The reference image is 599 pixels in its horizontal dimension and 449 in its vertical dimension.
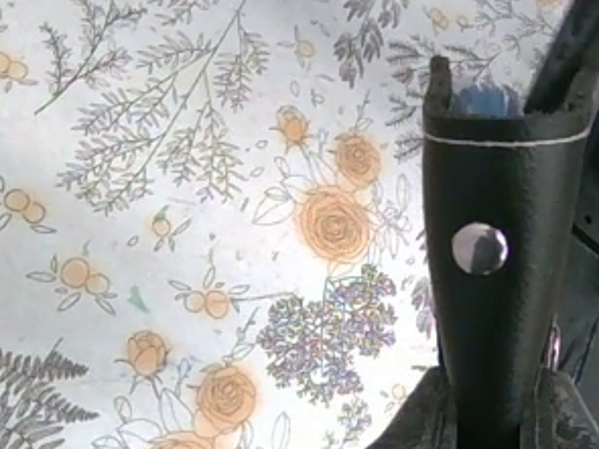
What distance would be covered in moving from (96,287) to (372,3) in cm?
23.2

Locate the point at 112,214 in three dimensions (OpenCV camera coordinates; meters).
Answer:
(-0.078, -0.004, 0.411)

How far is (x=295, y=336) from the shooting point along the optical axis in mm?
429

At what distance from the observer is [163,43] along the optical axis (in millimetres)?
447

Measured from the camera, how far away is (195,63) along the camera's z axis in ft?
1.48

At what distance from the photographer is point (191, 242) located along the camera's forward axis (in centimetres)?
42.1

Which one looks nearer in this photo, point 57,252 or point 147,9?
point 57,252

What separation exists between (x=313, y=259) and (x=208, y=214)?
56 mm

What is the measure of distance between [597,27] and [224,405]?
11.35 inches

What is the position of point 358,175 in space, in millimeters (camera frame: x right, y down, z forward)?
(33, -26, 474)

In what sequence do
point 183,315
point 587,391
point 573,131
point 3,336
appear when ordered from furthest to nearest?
1. point 587,391
2. point 183,315
3. point 3,336
4. point 573,131

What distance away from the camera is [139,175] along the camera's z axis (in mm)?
421

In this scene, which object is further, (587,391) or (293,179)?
(587,391)

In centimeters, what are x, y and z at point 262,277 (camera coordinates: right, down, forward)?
(-1.5, 2.5, 43.1)

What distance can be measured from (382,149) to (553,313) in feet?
1.25

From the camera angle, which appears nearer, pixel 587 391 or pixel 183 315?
pixel 183 315

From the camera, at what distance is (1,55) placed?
16.21 inches

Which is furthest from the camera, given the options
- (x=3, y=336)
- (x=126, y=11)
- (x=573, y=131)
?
(x=126, y=11)

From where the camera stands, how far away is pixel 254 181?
1.464 feet

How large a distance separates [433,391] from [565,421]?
2.3 centimetres

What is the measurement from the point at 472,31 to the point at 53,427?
0.34 m

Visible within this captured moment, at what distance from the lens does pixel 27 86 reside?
413 millimetres

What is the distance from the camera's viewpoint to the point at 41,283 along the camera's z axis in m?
0.39
